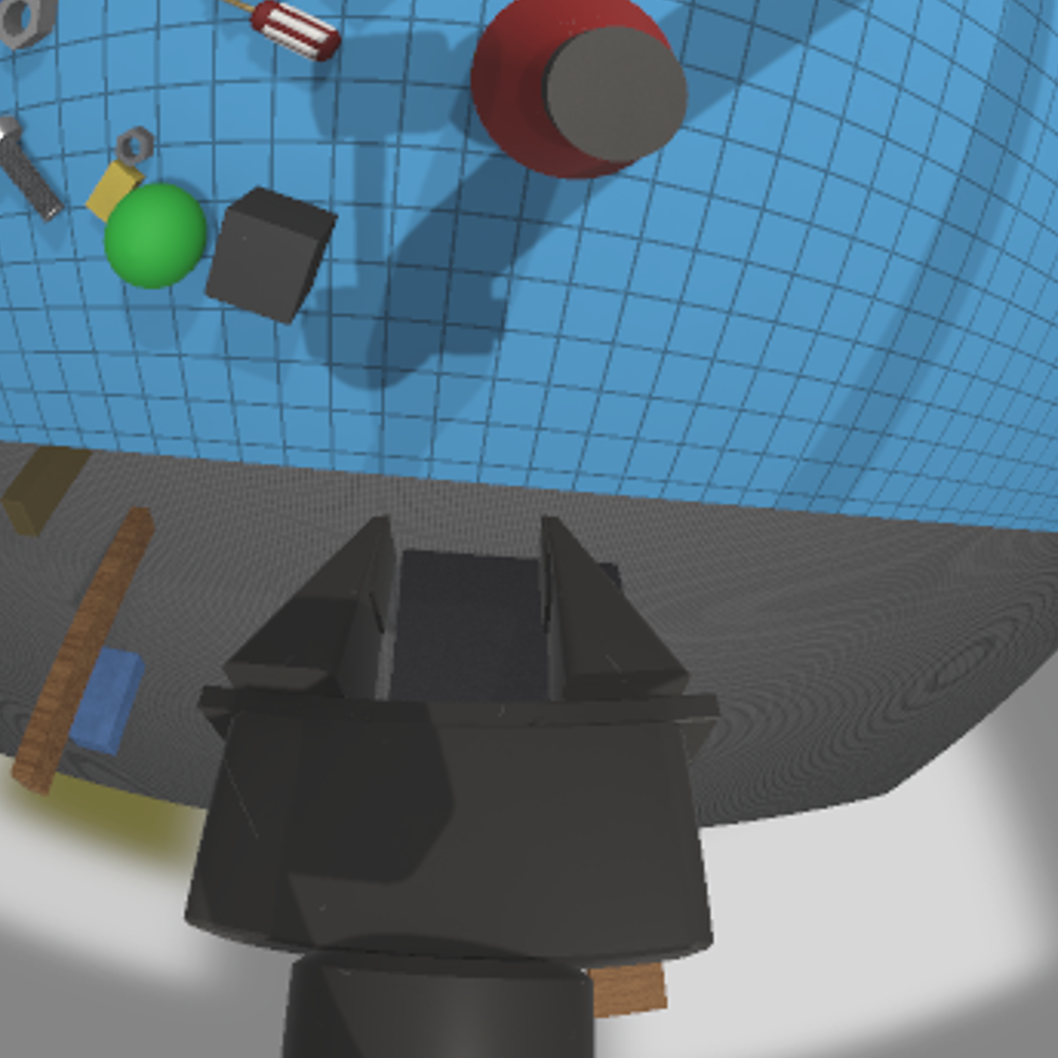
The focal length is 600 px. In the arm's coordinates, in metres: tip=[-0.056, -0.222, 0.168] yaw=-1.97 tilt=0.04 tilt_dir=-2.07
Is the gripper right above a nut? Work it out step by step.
Nut: at (127, 152)
Spot straight below the gripper: (469, 267)
Offset right in the image ≈ -0.183 m
Offset up in the image ≈ 0.091 m
Image right, in the arm's axes = (cos(yaw), sin(yaw)) = (cos(-1.97), sin(-1.97)) = (-0.389, -0.921)
Image up, in the arm's axes = (-sin(yaw), cos(yaw)) = (0.921, -0.389)
Move = offset right × image right + offset up × image up = -0.183 × (-0.389, -0.921) + 0.091 × (0.921, -0.389) = (0.155, 0.133) m
Goal = tip + move = (-0.056, -0.222) + (0.155, 0.133) = (0.099, -0.089) m
Length of the move = √(0.155² + 0.133²) = 0.204 m
Lined up (within 0.02 m)? 0.204 ≥ 0.02, so no
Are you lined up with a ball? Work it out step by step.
Ball: at (155, 235)
Spot straight below the gripper: (469, 267)
Offset right in the image ≈ -0.149 m
Offset up in the image ≈ 0.051 m
Image right, in the arm's axes = (cos(yaw), sin(yaw)) = (cos(-1.97), sin(-1.97)) = (-0.389, -0.921)
Image up, in the arm's axes = (-sin(yaw), cos(yaw)) = (0.921, -0.389)
Move = offset right × image right + offset up × image up = -0.149 × (-0.389, -0.921) + 0.051 × (0.921, -0.389) = (0.105, 0.117) m
Goal = tip + move = (-0.056, -0.222) + (0.105, 0.117) = (0.049, -0.105) m
Length of the move = √(0.105² + 0.117²) = 0.157 m
Lined up (within 0.02 m)? 0.157 ≥ 0.02, so no
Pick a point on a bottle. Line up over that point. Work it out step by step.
Bottle: at (585, 84)
Spot straight below the gripper: (469, 267)
Offset right in the image ≈ 0.028 m
Offset up in the image ≈ 0.108 m
Image right, in the arm's axes = (cos(yaw), sin(yaw)) = (cos(-1.97), sin(-1.97)) = (-0.389, -0.921)
Image up, in the arm's axes = (-sin(yaw), cos(yaw)) = (0.921, -0.389)
Move = offset right × image right + offset up × image up = 0.028 × (-0.389, -0.921) + 0.108 × (0.921, -0.389) = (0.089, -0.068) m
Goal = tip + move = (-0.056, -0.222) + (0.089, -0.068) = (0.033, -0.290) m
Length of the move = √(0.089² + (-0.068)²) = 0.112 m
Lined up before the move (within 0.02 m)? 0.112 ≥ 0.02, so no
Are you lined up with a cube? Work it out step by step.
Cube: at (269, 253)
Spot straight below the gripper: (469, 267)
Offset right in the image ≈ -0.093 m
Offset up in the image ≈ 0.031 m
Image right, in the arm's axes = (cos(yaw), sin(yaw)) = (cos(-1.97), sin(-1.97)) = (-0.389, -0.921)
Image up, in the arm's axes = (-sin(yaw), cos(yaw)) = (0.921, -0.389)
Move = offset right × image right + offset up × image up = -0.093 × (-0.389, -0.921) + 0.031 × (0.921, -0.389) = (0.065, 0.074) m
Goal = tip + move = (-0.056, -0.222) + (0.065, 0.074) = (0.009, -0.148) m
Length of the move = √(0.065² + 0.074²) = 0.098 m
Lined up (within 0.02 m)? 0.098 ≥ 0.02, so no
